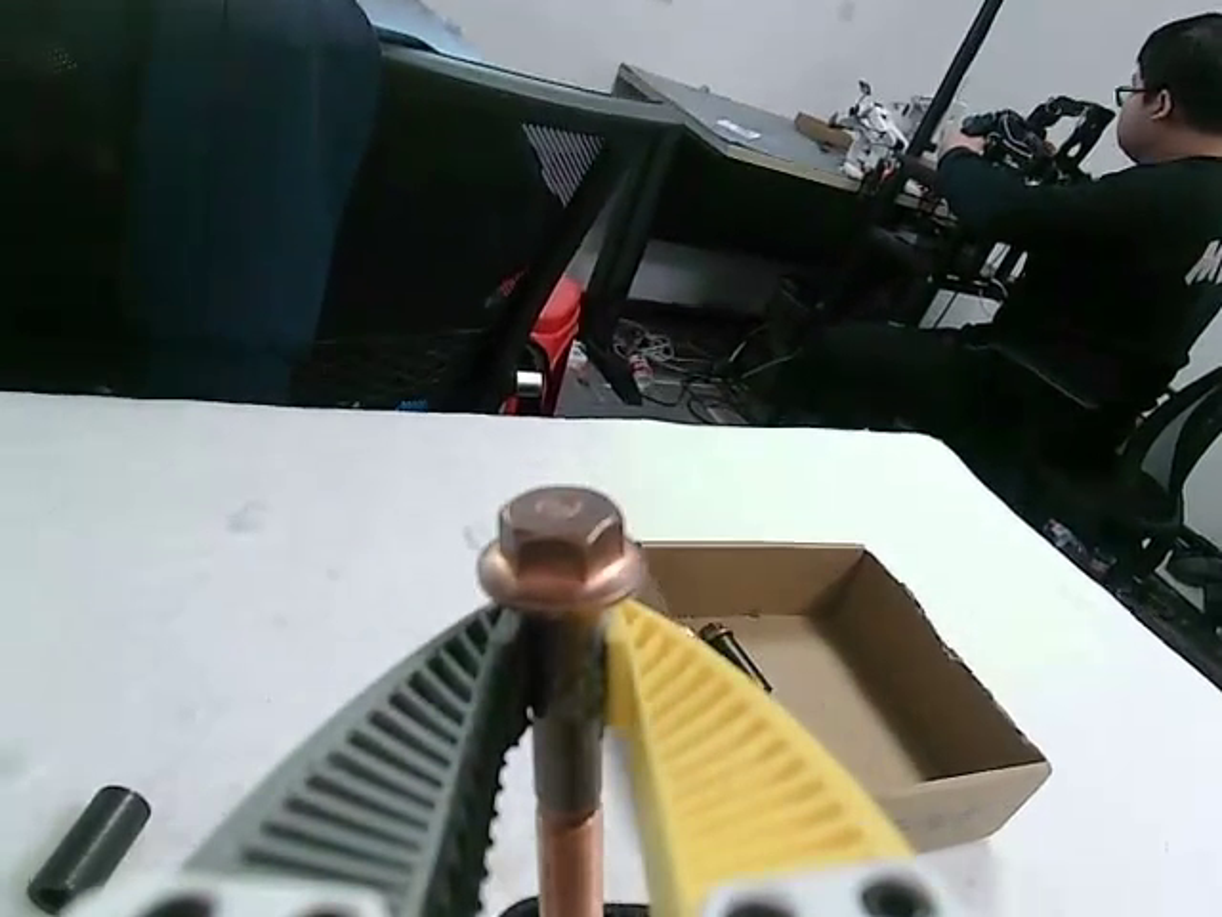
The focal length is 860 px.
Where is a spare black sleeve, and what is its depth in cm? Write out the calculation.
Location: (86, 845)
Edges: (67, 834), (113, 869)
Size in the image = sqrt((113 - 67)^2 + (869 - 834)^2) = 58 px
Actual size ≈ 1.6 cm
Distance from the camera = focal length * actual size / size in the image = 860 * 1.6 / 58 = 23.7 cm
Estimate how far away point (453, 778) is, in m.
0.092
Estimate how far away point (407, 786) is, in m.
0.091
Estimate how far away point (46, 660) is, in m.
0.296
